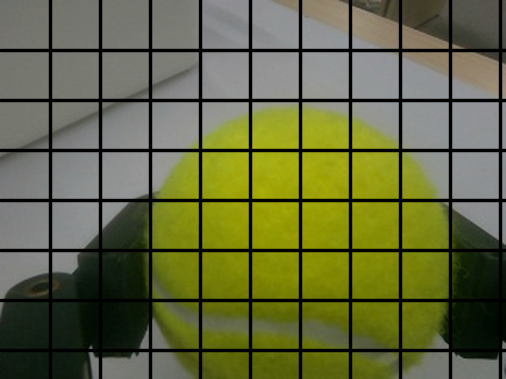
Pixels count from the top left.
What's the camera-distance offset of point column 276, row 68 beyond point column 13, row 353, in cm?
Something like 21 cm.
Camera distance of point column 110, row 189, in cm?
Its depth is about 18 cm.
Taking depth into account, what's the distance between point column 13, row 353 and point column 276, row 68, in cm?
Just about 25 cm.
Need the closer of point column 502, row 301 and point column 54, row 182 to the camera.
Point column 502, row 301, by the look of it.
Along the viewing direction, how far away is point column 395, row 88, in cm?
Point column 395, row 88 sits about 25 cm away.
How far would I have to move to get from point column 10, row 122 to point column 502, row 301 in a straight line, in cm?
The distance is about 22 cm.
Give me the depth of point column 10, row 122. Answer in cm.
I'd estimate 18 cm.
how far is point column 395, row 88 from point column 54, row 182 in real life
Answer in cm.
They're about 23 cm apart.
